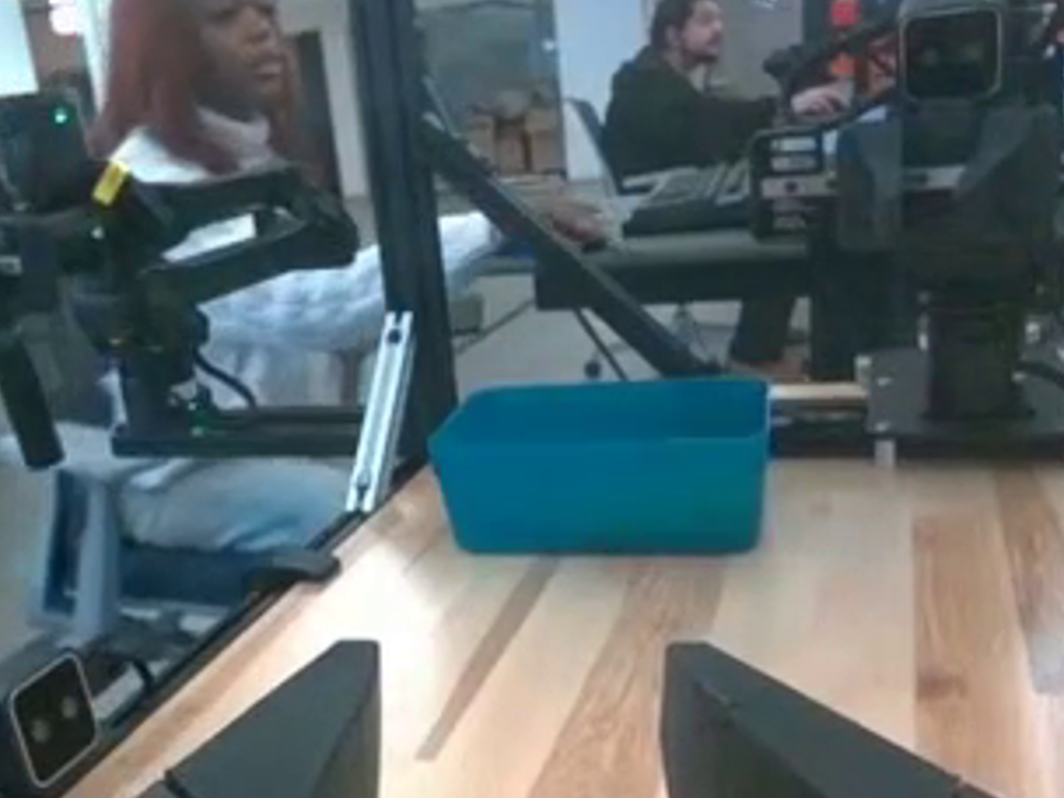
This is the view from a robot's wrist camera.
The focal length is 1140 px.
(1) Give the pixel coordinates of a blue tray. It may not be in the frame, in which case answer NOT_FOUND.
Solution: (600, 463)
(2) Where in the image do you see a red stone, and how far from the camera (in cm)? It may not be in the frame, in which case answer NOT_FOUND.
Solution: NOT_FOUND
